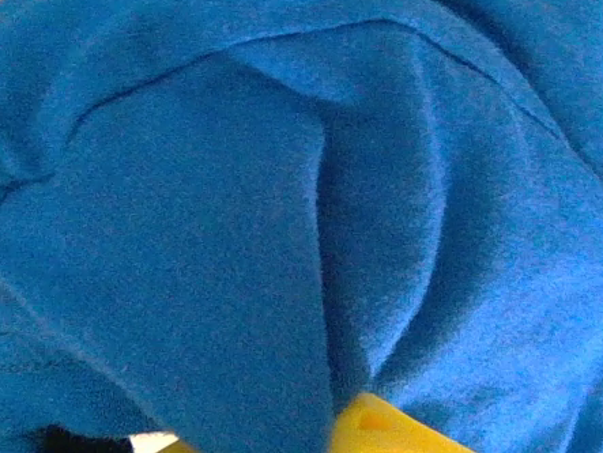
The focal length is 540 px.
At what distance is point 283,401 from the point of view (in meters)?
0.068

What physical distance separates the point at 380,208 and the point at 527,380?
58mm

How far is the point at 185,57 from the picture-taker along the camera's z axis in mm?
78

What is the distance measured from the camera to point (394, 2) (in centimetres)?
8.5

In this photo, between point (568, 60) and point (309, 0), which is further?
point (568, 60)

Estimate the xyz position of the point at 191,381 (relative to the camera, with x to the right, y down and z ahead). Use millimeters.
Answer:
(-14, 20, 70)

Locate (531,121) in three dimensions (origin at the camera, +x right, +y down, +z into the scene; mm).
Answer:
(46, -21, 106)

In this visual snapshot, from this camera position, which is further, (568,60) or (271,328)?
(568,60)

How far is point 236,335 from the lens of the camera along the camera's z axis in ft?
0.236

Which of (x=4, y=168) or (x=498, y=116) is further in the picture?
(x=498, y=116)

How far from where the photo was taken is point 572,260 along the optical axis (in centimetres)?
11.2

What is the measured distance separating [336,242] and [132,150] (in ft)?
0.111

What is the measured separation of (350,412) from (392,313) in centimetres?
1.6

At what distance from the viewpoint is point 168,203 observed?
7.5 cm

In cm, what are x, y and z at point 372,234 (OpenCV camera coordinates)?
(1.1, 0.1, 8.6)

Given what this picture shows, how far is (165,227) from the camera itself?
2.94 inches

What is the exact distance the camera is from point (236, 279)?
0.075 m

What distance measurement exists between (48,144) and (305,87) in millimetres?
39

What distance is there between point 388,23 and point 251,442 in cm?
6.6

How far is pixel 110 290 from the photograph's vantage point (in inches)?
2.87

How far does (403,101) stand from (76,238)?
0.175ft
